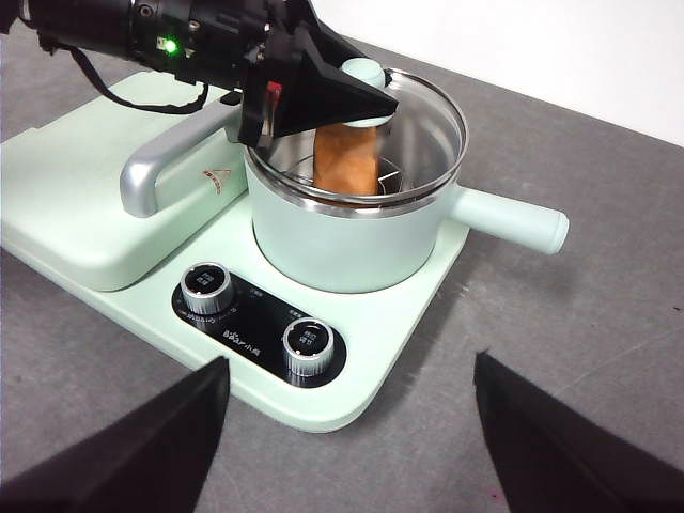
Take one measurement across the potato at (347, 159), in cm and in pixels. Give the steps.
Actual size ~ 4.6 cm
Endpoints: (314, 158), (378, 161)
Size in the image = sqrt((378 - 314)**2 + (161 - 158)**2) = 64 px
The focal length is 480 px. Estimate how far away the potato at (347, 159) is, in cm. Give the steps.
Depth = focal length * actual size / size in the image = 480 * 4.6 / 64 = 34.5 cm
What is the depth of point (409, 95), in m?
0.372
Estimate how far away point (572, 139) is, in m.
0.608
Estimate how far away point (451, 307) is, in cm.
42.4
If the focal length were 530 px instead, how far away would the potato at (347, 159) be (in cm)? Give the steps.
Depth = focal length * actual size / size in the image = 530 * 4.6 / 64 = 38.1 cm
